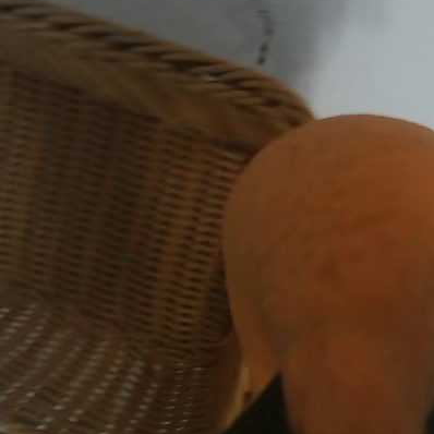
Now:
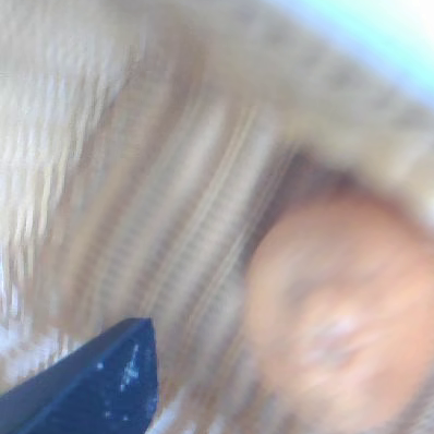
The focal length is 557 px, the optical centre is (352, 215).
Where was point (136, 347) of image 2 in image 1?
on the gripper
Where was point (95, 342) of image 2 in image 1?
on the gripper
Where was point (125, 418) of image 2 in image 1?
on the gripper
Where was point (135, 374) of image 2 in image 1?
on the gripper
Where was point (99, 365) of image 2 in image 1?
on the gripper
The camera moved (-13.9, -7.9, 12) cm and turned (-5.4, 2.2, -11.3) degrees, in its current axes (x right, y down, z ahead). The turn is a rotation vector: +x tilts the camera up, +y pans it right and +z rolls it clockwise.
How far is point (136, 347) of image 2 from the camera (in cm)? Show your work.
Match in image 1: it moves with the camera, so can't triangulate
Depth by eye: about 10.9 cm
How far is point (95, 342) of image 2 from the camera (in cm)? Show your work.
Match in image 1: it moves with the camera, so can't triangulate
Depth by eye: about 10.3 cm
